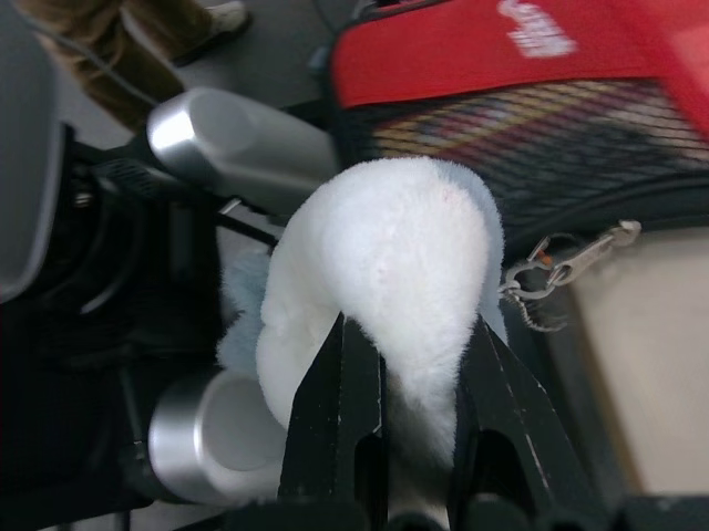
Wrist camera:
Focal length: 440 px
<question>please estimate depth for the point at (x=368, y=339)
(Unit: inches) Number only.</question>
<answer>2.8</answer>
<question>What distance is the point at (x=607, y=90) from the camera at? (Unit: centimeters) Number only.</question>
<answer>15.9</answer>
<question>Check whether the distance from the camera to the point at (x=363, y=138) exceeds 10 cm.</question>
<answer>yes</answer>
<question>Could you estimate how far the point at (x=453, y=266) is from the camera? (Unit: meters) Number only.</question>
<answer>0.069</answer>
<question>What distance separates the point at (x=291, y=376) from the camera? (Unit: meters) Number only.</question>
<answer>0.092</answer>
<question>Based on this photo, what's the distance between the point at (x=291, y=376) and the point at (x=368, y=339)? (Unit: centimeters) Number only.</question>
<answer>3.0</answer>
